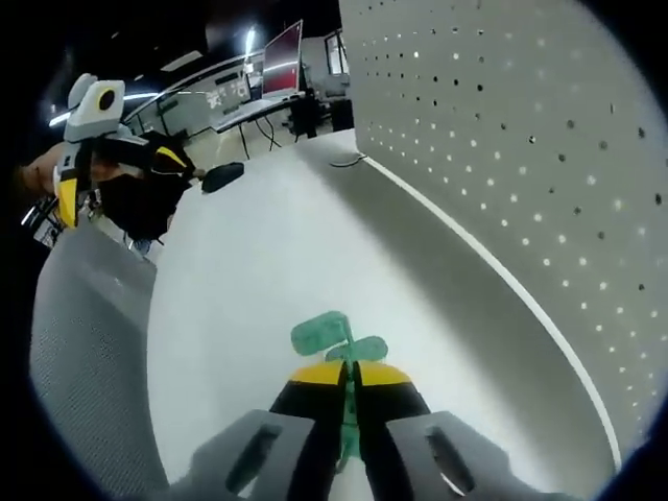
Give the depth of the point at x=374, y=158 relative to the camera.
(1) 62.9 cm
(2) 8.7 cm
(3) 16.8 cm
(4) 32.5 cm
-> 4
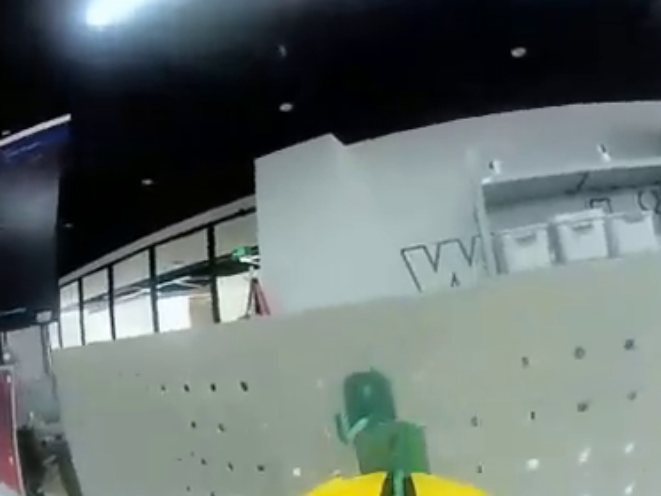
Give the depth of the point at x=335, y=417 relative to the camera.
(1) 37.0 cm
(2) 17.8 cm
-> 2
